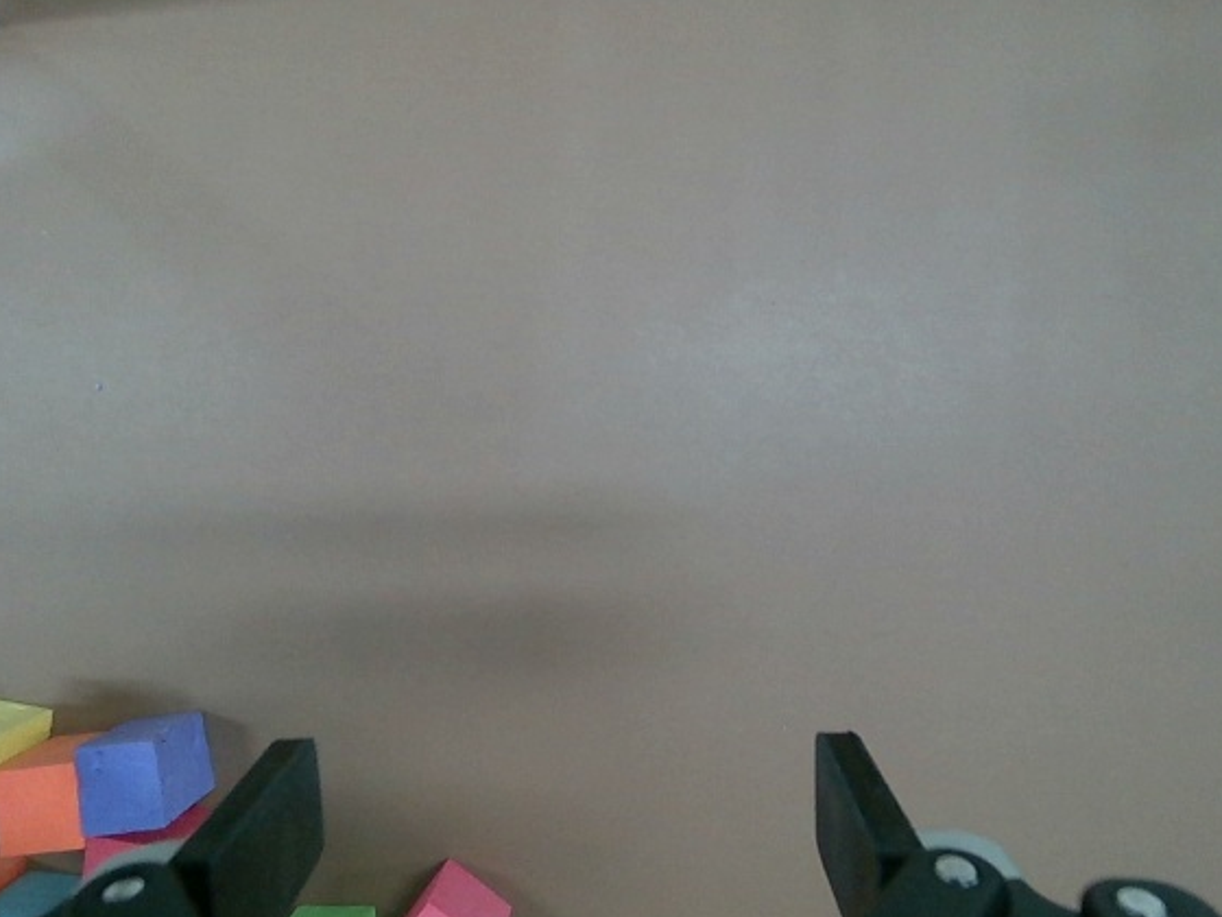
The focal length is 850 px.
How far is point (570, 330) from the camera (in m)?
0.61
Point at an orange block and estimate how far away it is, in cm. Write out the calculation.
Position in the image: (36, 784)
Opposite edges: (43, 743), (50, 850)
Span in pixels = sqrt((50 - 43)^2 + (850 - 743)^2) = 107 px
Actual span ≈ 7.1 cm
Depth = focal length * actual span / span in pixels = 850 * 7.1 / 107 = 56.4 cm
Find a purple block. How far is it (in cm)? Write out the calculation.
Position in the image: (142, 773)
Opposite edges: (136, 722), (151, 828)
Span in pixels = sqrt((151 - 136)^2 + (828 - 722)^2) = 107 px
Actual span ≈ 7.3 cm
Depth = focal length * actual span / span in pixels = 850 * 7.3 / 107 = 58.0 cm
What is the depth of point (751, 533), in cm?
60.2
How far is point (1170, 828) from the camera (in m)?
0.59
